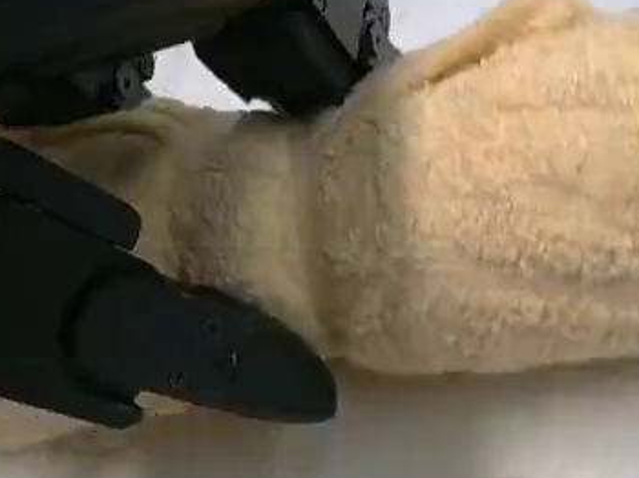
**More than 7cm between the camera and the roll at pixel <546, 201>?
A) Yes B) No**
A

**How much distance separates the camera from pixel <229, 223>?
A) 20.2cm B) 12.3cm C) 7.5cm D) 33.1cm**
B

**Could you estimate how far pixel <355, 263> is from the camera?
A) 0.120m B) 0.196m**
A

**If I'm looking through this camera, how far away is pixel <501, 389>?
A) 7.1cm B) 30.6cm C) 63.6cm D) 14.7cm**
D

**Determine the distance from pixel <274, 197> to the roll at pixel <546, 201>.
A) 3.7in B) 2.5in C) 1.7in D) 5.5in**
C

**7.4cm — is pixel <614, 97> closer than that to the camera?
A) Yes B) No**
B

